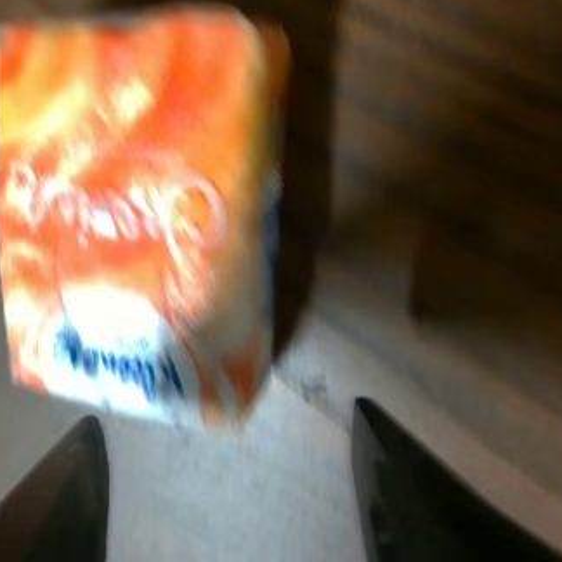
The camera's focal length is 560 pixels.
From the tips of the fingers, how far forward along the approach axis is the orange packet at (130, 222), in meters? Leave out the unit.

0.022

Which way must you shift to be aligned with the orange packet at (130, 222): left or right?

left

